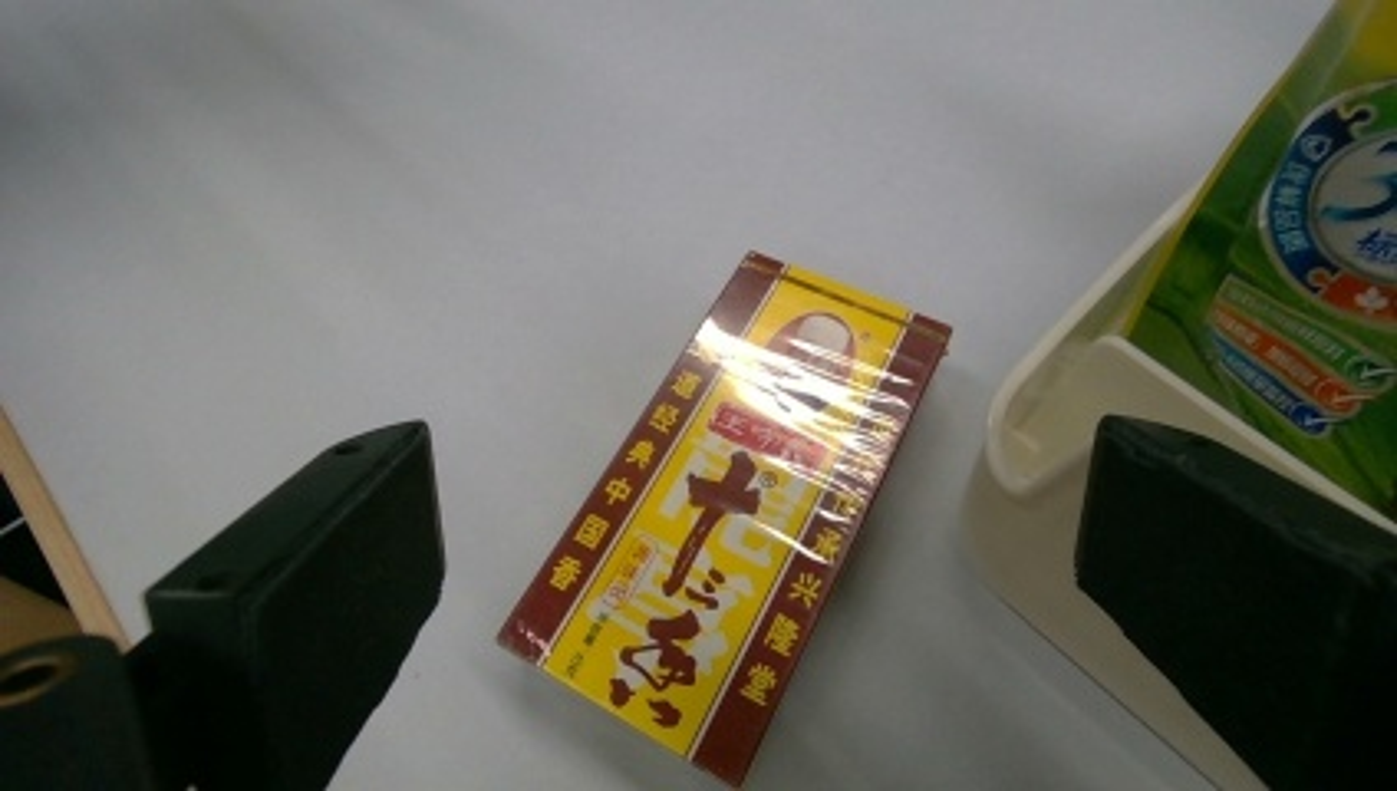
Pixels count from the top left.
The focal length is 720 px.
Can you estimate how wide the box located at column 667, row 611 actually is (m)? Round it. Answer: 0.06 metres
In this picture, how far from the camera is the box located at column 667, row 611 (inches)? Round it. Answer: 6 inches
